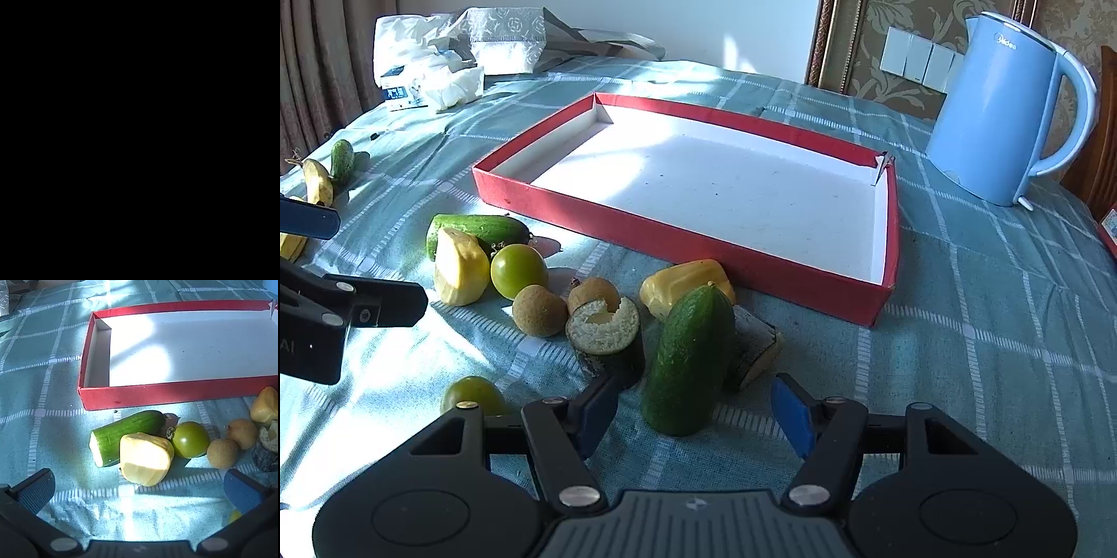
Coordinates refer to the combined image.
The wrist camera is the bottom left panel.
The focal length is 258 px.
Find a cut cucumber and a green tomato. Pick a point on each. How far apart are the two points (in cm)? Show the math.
Cut cucumber: pixel (127, 431), depth: about 22.2 cm
Green tomato: pixel (191, 439), depth: about 21.6 cm
Gap across the image: about 5.5 cm
Depth gap = 22.2 - 21.6 = 0.6 cm
Total distance = sqrt(gap across the image^2 + depth gap^2) = sqrt(5.5^2 + 0.6^2) = 5.5 cm
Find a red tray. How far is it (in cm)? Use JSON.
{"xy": [203, 393], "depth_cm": 27.0}
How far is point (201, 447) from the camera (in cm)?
21.7
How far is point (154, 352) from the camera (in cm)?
34.5
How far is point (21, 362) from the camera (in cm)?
36.0
